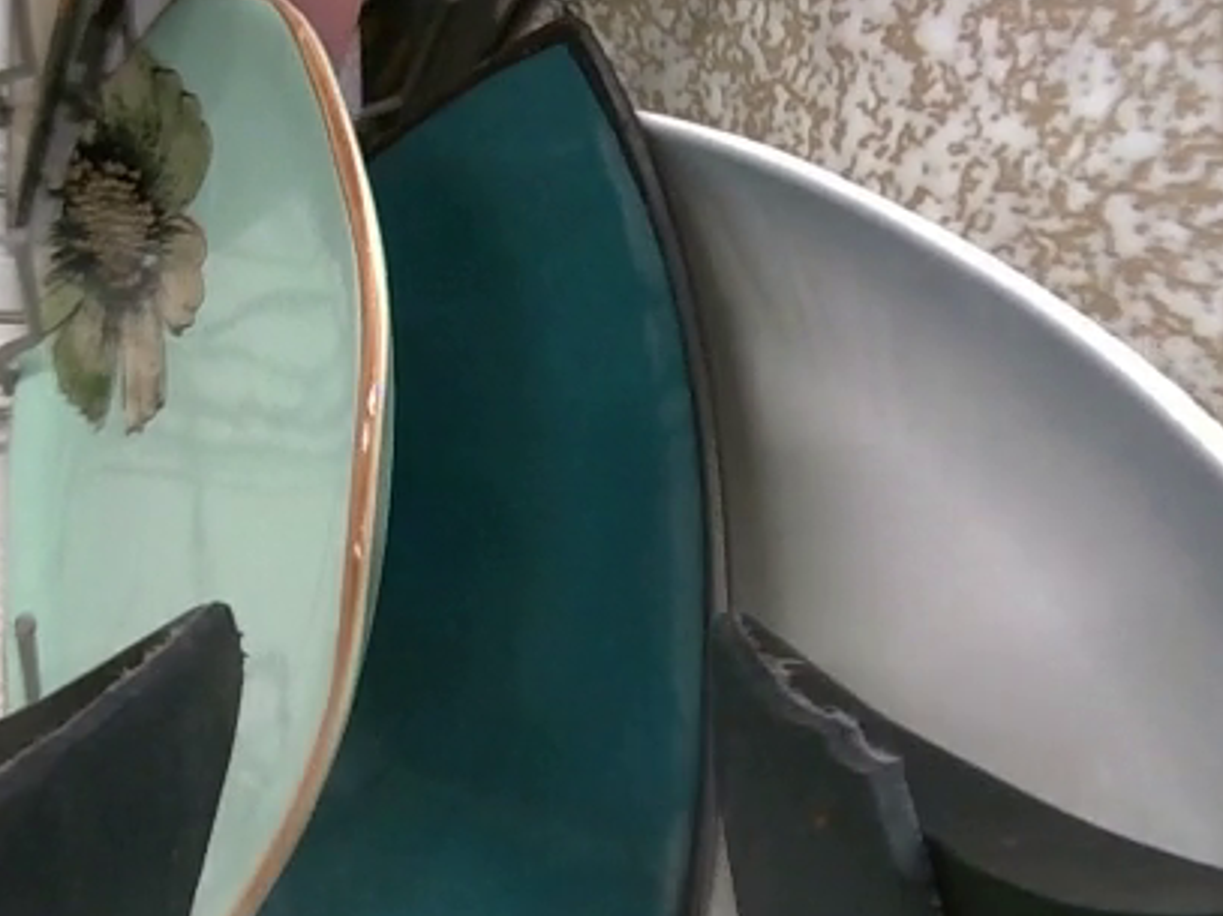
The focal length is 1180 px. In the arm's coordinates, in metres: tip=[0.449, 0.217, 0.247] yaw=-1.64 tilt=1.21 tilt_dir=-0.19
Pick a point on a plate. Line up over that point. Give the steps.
Plate: at (223, 479)
Spot straight below the gripper: (342, 732)
Gap right in the image ~ -0.031 m
Gap up in the image ~ 0.038 m
Image right, in the arm's axes = (cos(yaw), sin(yaw)) = (cos(-1.64), sin(-1.64)) = (-0.069, -0.998)
Image up, in the arm's axes = (-sin(yaw), cos(yaw)) = (0.998, -0.069)
Move = gap right * image right + gap up * image up = -0.031 * (-0.069, -0.998) + 0.038 * (0.998, -0.069) = (0.040, 0.028) m
Goal = tip + move = (0.449, 0.217) + (0.040, 0.028) = (0.489, 0.245) m
Distance to move = sqrt(0.040**2 + 0.028**2) = 0.049 m
Lined up to begin with (within 0.02 m)? 0.049 >= 0.02, so no
